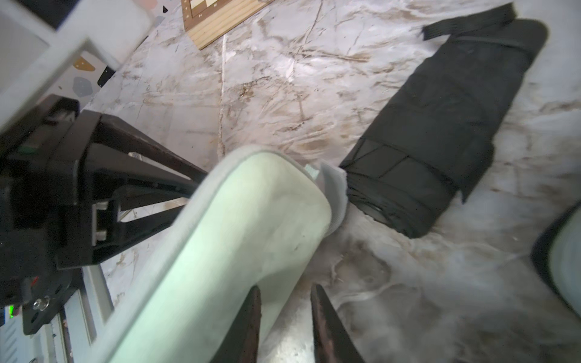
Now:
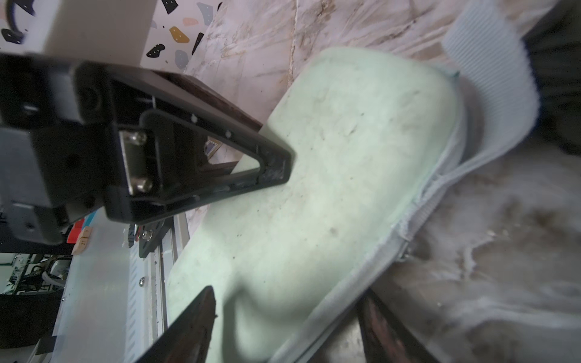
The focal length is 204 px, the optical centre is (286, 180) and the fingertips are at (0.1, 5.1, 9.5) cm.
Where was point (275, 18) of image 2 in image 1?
[202, 83]
